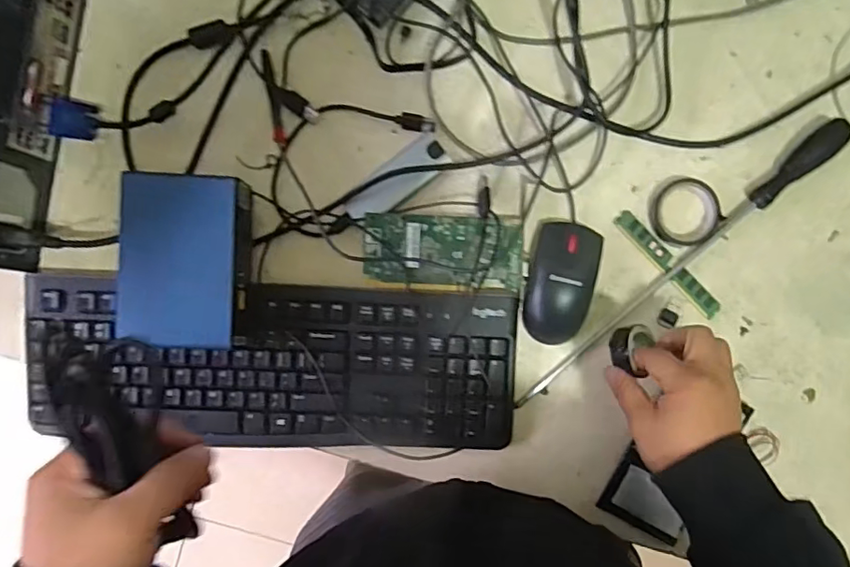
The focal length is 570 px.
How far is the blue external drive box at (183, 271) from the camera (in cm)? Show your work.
Edges: (182, 174), (182, 348)
Real span ≈ 15.0 cm
Span in the image = 348 − 174 = 174 px
Distance = focal length × real span ÷ span in the image = 570 × 15.0 ÷ 174 = 49.1 cm
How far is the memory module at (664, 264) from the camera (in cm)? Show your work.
Edges: (618, 214), (717, 314)
Real span ≈ 13.4 cm
Span in the image = √((717 − 618)² + (314 − 214)²) = 141 px
Distance = focal length × real span ÷ span in the image = 570 × 13.4 ÷ 141 = 54.2 cm
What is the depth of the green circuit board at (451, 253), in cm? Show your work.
Edges: (362, 244), (523, 255)
Real span ≈ 14.9 cm
Span in the image = √((523 − 362)² + (255 − 244)²) = 161 px
Distance = focal length × real span ÷ span in the image = 570 × 14.9 ÷ 161 = 52.8 cm
